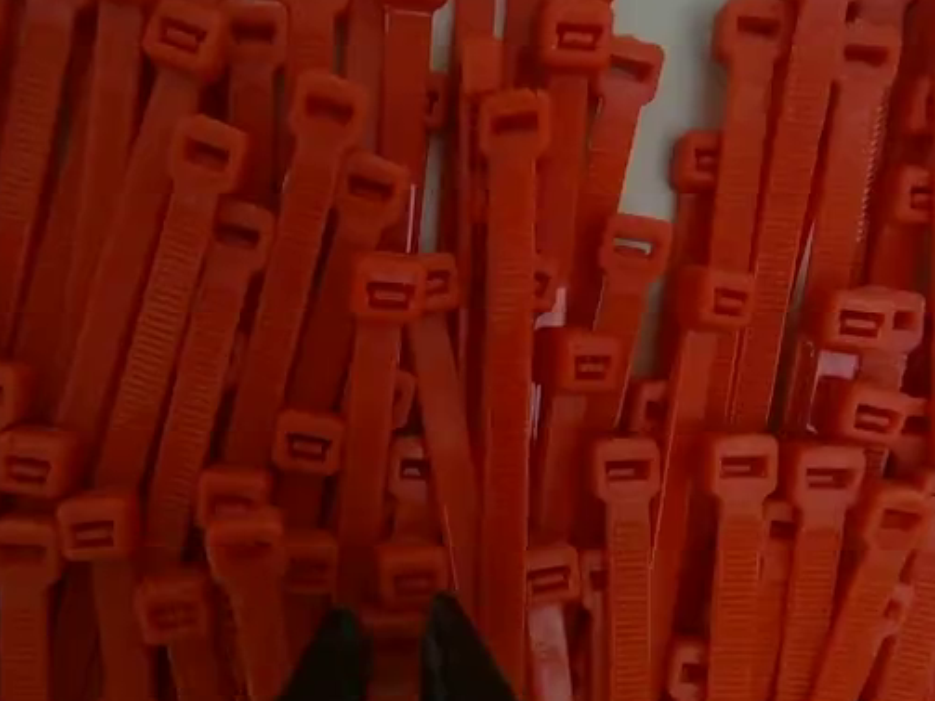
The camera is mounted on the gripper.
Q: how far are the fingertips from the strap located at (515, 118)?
0.07 metres
